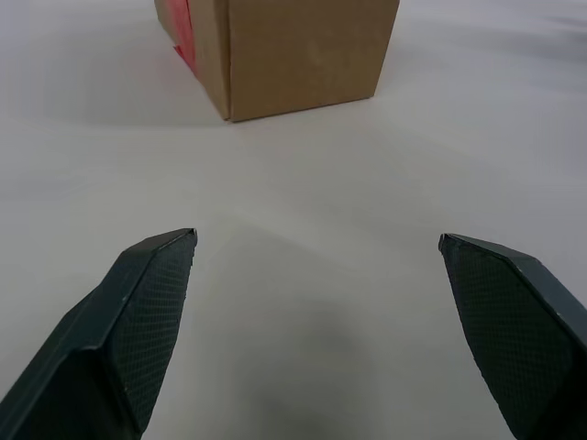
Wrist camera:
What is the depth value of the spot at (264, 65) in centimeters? approx. 18.0 cm
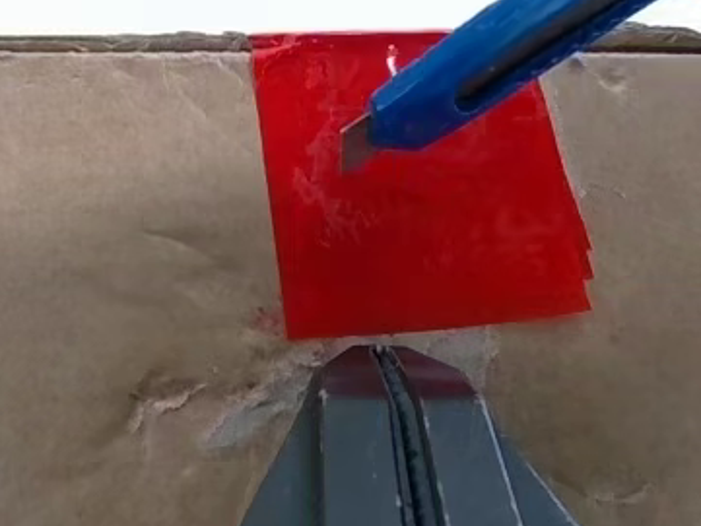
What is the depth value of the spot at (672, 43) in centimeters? approx. 15.0 cm
